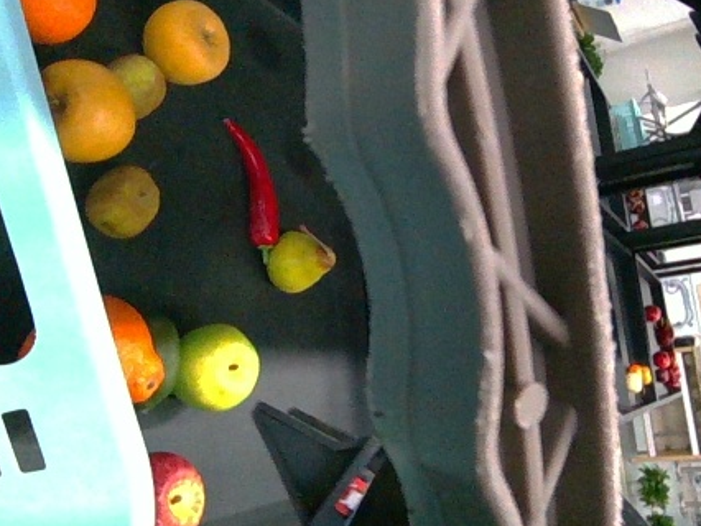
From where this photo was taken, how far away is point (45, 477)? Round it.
23cm

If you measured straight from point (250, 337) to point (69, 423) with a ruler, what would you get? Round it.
49cm

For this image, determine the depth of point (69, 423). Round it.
22cm

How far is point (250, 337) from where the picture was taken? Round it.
71cm

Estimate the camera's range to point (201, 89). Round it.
72cm

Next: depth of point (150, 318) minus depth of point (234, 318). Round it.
-12cm

